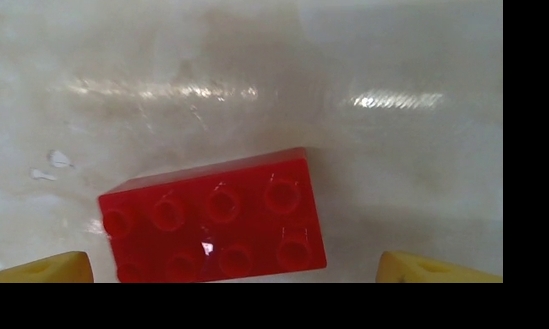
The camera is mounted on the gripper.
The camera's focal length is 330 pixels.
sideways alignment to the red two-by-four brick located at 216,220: 5 mm left
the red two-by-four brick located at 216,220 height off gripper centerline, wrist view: 15 mm up
